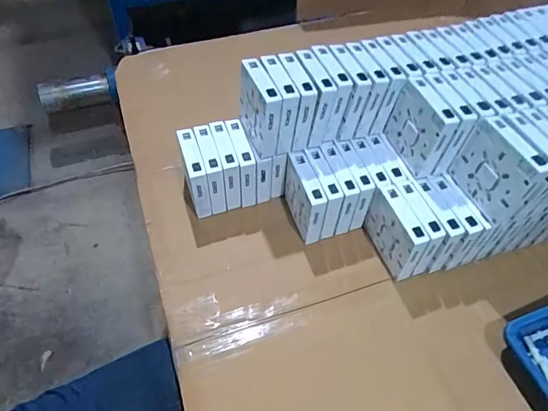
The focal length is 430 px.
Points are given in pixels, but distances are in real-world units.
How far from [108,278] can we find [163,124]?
521 mm

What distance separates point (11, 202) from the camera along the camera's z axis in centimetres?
148.6

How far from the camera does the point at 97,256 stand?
140.2 centimetres

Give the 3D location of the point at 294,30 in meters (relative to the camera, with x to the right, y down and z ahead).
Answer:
(0.044, -0.373, 0.909)

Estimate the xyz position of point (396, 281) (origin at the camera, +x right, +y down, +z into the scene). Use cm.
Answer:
(15.1, 9.3, 52.5)

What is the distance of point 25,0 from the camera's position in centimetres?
224.0

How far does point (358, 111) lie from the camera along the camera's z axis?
52.4 centimetres

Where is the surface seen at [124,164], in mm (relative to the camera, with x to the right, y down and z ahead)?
(-564, -156, 1613)

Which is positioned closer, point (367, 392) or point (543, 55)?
point (367, 392)

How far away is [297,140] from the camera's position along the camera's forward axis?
52.8cm

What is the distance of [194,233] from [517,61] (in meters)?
0.458

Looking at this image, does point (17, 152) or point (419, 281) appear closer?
point (419, 281)

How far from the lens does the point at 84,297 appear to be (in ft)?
4.281

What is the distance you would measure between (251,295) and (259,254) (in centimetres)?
6.0

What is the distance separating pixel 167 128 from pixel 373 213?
2.836 ft

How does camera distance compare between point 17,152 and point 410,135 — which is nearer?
point 410,135

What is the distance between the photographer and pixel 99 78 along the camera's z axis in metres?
1.449

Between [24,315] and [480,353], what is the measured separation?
4.133 ft

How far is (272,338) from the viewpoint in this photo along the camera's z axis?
48.7 cm

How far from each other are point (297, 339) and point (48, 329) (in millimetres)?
1030

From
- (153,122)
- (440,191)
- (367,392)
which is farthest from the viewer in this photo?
(153,122)

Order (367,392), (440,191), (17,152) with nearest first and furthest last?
(367,392)
(440,191)
(17,152)

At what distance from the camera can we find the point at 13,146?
172.6 cm
